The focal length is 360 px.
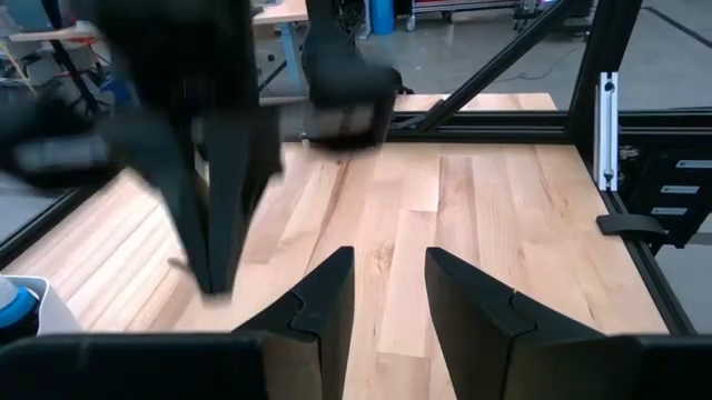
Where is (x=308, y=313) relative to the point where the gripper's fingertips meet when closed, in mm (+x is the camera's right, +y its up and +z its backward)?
(-19, -1, 43)

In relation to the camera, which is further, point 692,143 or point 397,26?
point 397,26

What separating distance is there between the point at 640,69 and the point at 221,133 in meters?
3.416

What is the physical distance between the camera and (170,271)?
41.5 cm

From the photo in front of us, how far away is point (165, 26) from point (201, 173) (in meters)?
0.063

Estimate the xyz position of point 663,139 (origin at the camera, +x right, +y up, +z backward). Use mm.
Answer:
(422, 89, -494)

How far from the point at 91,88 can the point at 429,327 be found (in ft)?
10.852

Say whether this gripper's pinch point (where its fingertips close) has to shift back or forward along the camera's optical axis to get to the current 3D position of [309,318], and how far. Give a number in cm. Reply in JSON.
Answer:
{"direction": "back", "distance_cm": 4.5}

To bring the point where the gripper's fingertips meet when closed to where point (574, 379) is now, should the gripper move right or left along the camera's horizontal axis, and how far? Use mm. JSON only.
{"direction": "right", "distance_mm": 16}

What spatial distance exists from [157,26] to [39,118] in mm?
78

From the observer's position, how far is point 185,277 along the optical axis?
1.332 ft

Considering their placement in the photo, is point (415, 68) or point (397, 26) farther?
point (397, 26)

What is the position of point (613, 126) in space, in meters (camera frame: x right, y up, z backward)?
(0.323, 0.098, -0.453)

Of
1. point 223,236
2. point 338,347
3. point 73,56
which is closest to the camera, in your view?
point 338,347

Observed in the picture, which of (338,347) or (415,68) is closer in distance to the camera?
(338,347)

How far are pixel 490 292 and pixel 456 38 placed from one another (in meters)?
4.134

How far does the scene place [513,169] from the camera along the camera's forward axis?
499mm

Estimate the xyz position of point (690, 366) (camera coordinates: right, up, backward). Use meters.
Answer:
(0.033, -0.016, -0.035)

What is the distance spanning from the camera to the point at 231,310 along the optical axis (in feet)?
1.194

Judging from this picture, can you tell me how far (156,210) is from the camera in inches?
20.11

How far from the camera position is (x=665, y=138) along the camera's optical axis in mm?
493

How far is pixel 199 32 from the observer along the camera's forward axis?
138 millimetres

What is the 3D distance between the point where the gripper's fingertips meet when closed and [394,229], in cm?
32.4

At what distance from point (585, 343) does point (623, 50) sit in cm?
54.2

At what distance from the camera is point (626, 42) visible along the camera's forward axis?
435 mm

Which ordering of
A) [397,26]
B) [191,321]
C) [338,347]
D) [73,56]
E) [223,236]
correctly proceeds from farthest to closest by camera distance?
1. [397,26]
2. [73,56]
3. [191,321]
4. [223,236]
5. [338,347]

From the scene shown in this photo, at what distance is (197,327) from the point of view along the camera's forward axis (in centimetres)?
35.3
